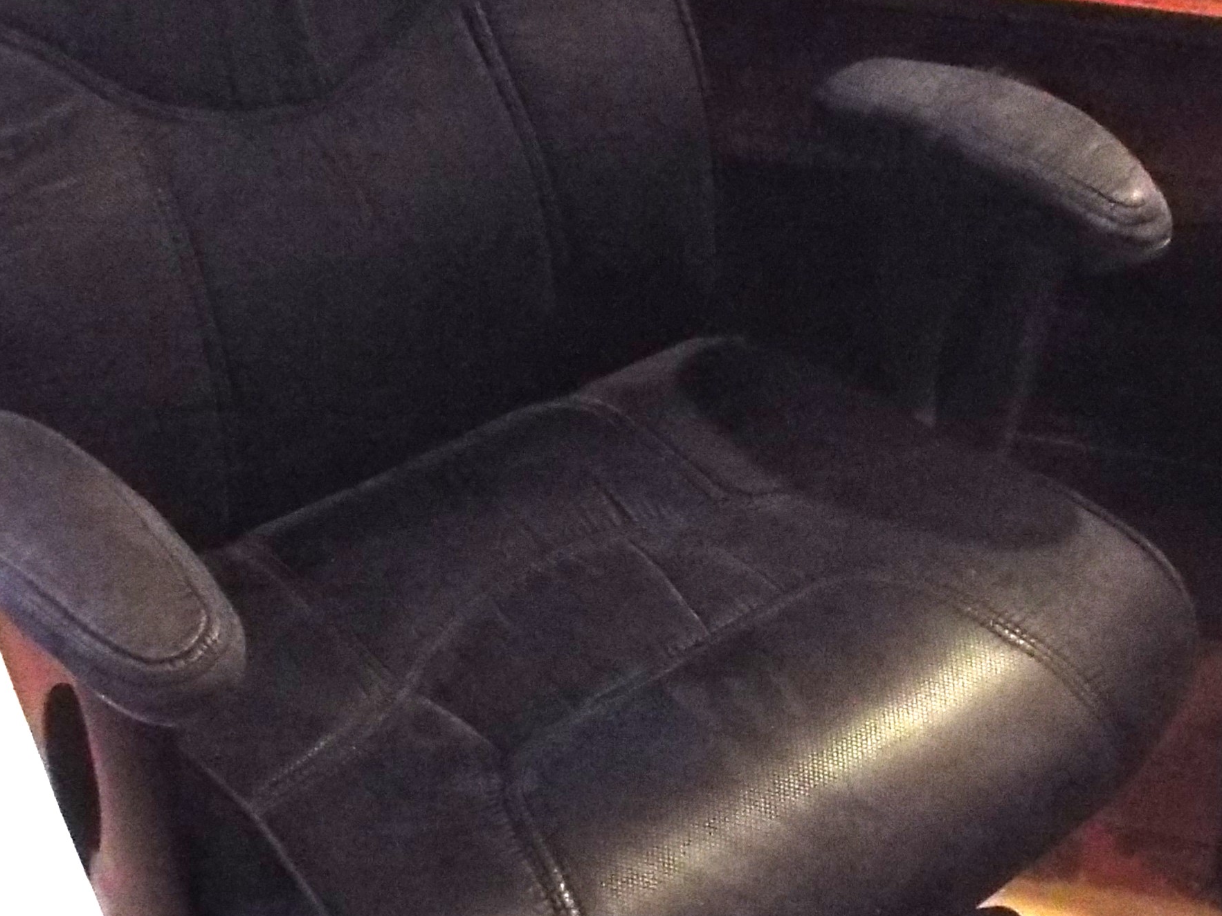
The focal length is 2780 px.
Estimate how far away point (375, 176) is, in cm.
160.4
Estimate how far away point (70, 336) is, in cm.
149.3
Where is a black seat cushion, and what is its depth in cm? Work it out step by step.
Pixel: (659, 735)
Endpoints: (248, 901), (1142, 542)
Span in pixels = √((1142 − 248)² + (901 − 542)²) = 963 px
Physical span ≈ 51.0 cm
Distance = focal length × physical span ÷ span in pixels = 2780 × 51.0 ÷ 963 = 147.2 cm
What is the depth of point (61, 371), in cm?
149.3
